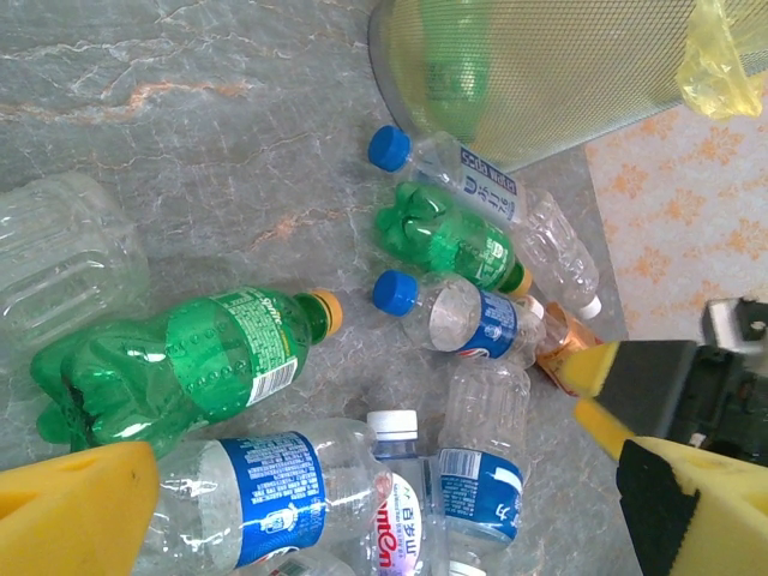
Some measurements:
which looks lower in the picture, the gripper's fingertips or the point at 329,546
The point at 329,546
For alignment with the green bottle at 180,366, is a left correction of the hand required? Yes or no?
Yes
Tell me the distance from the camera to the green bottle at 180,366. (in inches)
7.5 inches
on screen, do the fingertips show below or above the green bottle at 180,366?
Below
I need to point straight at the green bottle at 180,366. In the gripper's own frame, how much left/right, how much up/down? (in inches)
Left 3.3 inches, then down 1.5 inches
